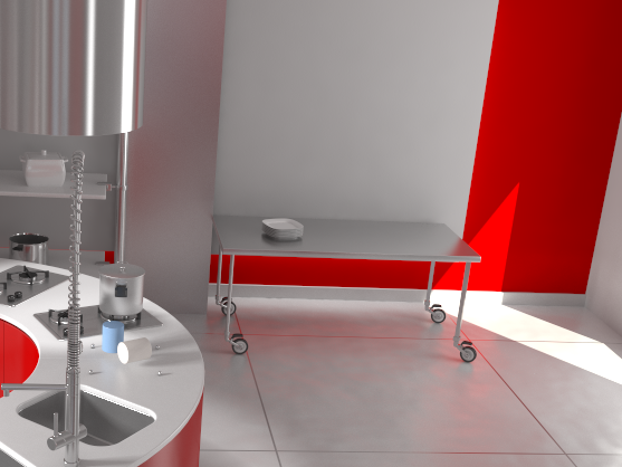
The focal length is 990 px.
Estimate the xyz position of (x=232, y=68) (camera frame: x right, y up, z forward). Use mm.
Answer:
(-487, 1019, 6183)

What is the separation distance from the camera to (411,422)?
5319mm

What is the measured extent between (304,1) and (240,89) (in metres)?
0.65

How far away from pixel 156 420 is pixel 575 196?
4723 millimetres

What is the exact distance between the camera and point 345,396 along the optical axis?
219 inches

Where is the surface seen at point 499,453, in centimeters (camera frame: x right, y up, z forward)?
(96, -112, 509)

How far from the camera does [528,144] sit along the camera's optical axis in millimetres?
7008

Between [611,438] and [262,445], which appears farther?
[611,438]

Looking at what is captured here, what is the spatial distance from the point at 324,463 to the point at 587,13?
3.69 meters

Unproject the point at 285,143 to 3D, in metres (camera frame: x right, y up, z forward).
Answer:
(-0.17, 0.57, 6.38)

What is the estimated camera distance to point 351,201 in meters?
6.58

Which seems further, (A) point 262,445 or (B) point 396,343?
(B) point 396,343

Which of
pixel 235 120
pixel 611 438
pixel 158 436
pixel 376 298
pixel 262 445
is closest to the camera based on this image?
pixel 158 436

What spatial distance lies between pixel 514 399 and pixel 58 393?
10.4ft

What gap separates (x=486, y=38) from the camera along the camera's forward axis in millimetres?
6425

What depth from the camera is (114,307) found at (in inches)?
154

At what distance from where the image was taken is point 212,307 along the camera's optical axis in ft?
21.9

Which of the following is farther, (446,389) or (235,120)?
(235,120)

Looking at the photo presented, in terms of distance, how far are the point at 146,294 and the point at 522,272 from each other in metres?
2.72

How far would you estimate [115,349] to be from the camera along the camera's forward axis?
3.61 metres

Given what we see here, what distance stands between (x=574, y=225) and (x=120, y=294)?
4.28 meters

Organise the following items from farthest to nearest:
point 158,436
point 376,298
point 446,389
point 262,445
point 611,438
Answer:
point 376,298 → point 446,389 → point 611,438 → point 262,445 → point 158,436

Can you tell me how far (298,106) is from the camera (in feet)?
20.8
